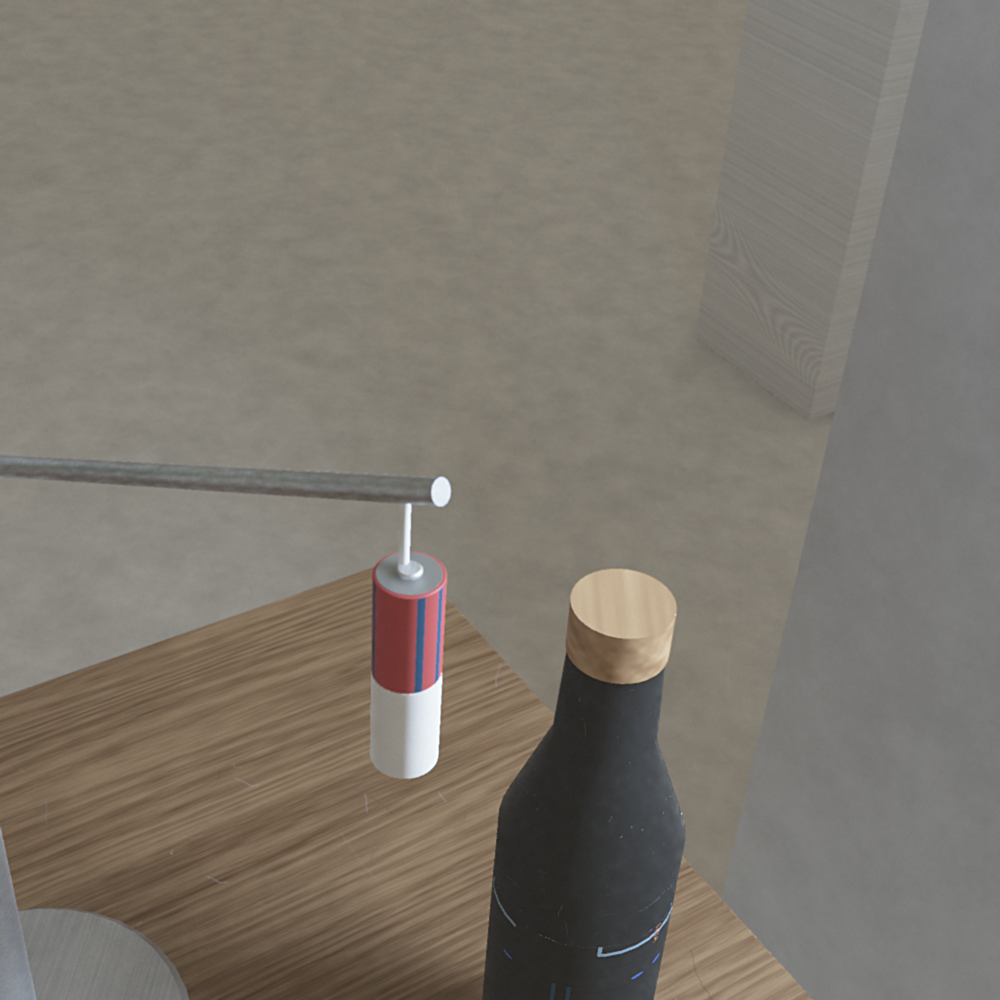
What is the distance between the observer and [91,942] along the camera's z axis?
577 mm

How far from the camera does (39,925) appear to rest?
1.909 ft

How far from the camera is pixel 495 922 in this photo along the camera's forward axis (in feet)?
1.616

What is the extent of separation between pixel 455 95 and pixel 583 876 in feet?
10.770

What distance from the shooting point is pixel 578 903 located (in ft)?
1.494

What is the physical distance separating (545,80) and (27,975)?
337.5 centimetres

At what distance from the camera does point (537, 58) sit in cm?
377.8

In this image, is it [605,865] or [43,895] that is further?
[43,895]

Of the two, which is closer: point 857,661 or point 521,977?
point 521,977

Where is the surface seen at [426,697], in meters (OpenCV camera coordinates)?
(-0.015, 0.039, 0.300)

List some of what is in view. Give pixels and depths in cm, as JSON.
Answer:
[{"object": "bottle", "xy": [592, 814], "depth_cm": 44.6}]

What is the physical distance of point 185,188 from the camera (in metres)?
3.070

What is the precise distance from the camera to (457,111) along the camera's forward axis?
3.475 metres

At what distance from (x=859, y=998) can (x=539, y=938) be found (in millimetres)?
750

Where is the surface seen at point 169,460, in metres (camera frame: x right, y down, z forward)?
(-0.510, -0.061, 2.313)

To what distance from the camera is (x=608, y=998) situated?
1.593 ft

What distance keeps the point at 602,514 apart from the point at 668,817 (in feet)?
5.947

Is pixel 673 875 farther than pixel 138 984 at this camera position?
No
